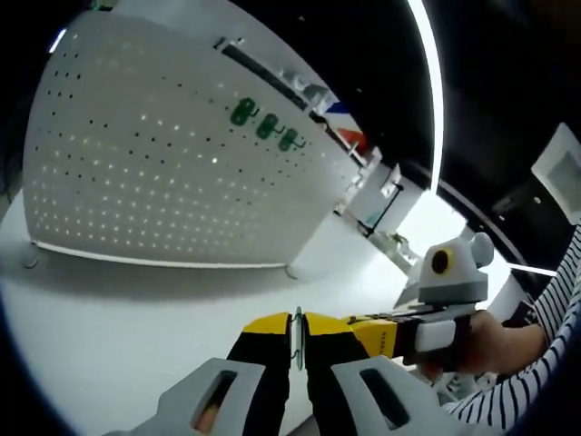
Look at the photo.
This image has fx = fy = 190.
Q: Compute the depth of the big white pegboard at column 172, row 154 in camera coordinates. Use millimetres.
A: 219 millimetres
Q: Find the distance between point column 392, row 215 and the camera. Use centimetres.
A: 488.8 centimetres
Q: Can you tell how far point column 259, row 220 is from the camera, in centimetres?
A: 40.5 centimetres
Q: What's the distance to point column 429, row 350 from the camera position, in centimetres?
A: 8.4 centimetres
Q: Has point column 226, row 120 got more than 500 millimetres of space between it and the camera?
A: No
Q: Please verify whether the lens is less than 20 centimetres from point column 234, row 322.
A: No
